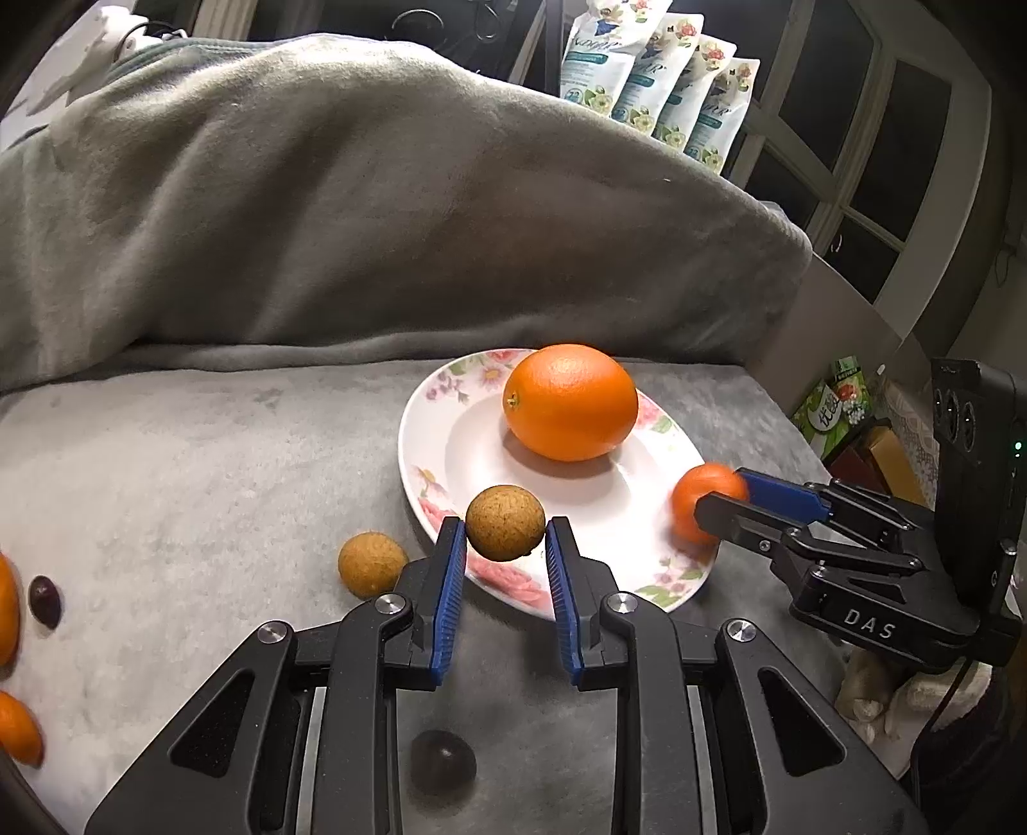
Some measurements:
If the arm's fingers were set just wide enough for the small tan round fruit located at <504, 514>, would they be too wide for the tangerine located at <569, 398>?
A: yes
B: no
B
Suppose a cable pulls the tangerine located at <569, 398> and the small tan round fruit located at <504, 514> toward the lens at the same speed. Does the tangerine located at <569, 398> arrive first?
A: yes
B: no
B
Which of the tangerine located at <569, 398> or the small tan round fruit located at <504, 514> would throw a shadow covering more area if both stood equally far from a single light?
A: the tangerine
B: the small tan round fruit
A
